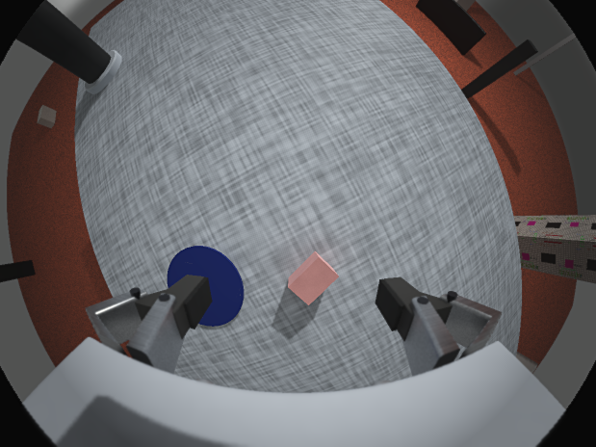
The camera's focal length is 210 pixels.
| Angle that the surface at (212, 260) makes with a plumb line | 90 deg |
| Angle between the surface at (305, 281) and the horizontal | 0 deg |
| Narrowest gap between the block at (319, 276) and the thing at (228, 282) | 5 cm |
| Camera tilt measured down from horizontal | 88 deg |
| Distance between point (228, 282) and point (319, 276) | 9 cm |
